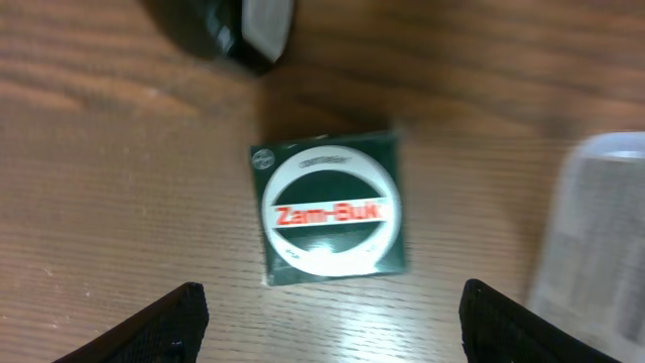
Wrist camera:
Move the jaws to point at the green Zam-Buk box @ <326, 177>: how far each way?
0.1 centimetres right, 1.3 centimetres up
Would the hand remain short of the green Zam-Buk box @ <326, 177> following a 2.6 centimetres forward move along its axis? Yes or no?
yes
